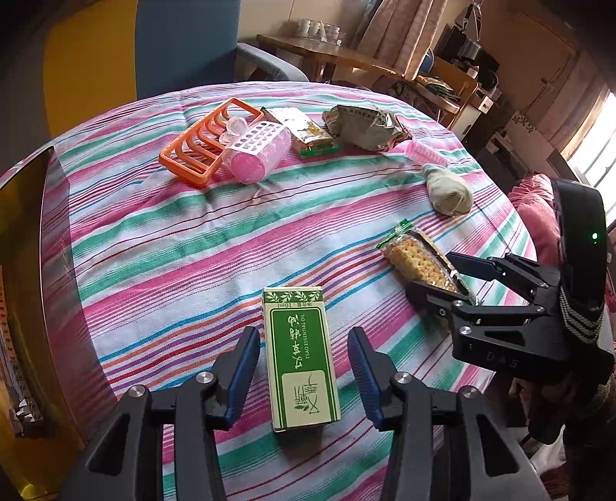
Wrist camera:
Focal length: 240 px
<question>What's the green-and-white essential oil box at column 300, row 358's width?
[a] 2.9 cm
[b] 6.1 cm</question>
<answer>[a]</answer>
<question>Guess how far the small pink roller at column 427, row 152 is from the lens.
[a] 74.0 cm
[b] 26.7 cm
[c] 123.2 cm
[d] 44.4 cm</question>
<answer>[b]</answer>
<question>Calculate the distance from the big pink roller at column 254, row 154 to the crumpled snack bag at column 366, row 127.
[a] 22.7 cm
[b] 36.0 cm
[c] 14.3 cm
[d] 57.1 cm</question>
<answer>[c]</answer>
